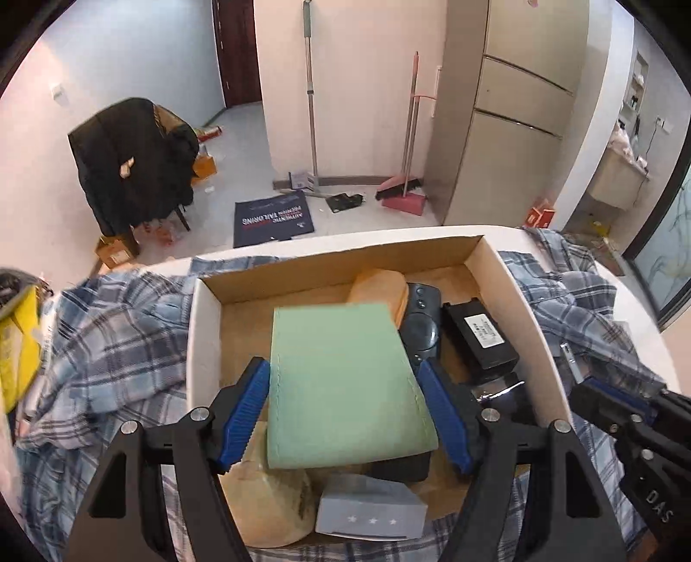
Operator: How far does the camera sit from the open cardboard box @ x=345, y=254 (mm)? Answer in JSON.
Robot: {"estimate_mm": 196}
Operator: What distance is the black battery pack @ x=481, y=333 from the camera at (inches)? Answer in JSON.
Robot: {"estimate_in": 6.7}
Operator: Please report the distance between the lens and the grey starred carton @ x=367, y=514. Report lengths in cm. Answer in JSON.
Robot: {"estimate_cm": 8.3}
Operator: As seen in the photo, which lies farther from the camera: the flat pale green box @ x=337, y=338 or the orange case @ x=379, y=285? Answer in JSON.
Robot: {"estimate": "orange case"}
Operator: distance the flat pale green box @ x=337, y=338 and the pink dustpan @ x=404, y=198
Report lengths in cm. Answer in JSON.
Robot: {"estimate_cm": 141.8}
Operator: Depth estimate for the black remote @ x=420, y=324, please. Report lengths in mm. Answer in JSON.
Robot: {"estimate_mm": 192}
